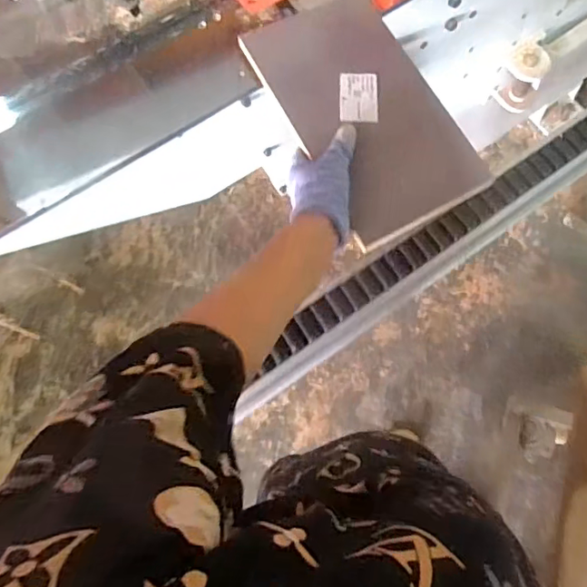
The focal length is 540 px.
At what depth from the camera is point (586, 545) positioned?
0.65 metres

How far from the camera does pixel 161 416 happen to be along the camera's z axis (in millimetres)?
297

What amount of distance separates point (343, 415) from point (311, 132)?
97.4cm

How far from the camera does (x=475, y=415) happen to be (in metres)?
1.33

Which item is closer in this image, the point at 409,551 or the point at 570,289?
the point at 409,551

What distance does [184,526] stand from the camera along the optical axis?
233mm

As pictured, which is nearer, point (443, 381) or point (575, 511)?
point (575, 511)

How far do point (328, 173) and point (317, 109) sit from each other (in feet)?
0.30

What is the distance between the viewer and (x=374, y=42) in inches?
22.01

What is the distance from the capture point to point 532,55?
2.950 feet

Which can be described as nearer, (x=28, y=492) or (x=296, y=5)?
(x=28, y=492)

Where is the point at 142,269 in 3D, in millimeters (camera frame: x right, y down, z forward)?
(-399, -82, 1611)

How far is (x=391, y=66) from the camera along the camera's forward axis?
55.2cm

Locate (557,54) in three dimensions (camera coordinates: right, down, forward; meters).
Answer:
(0.511, -0.459, 0.921)

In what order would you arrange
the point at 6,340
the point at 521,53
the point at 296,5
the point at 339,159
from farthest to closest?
the point at 6,340, the point at 521,53, the point at 296,5, the point at 339,159

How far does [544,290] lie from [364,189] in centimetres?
99.6

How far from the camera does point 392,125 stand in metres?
0.54

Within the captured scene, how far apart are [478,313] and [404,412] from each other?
1.011 ft

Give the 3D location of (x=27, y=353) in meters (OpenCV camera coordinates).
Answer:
(-0.681, 0.137, 1.648)

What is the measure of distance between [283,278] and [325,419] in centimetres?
98.8

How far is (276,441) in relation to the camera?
1.43 m

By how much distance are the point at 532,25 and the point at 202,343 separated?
0.85 m

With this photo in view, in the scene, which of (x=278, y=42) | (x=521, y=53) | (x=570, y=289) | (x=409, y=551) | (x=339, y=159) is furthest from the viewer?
(x=570, y=289)
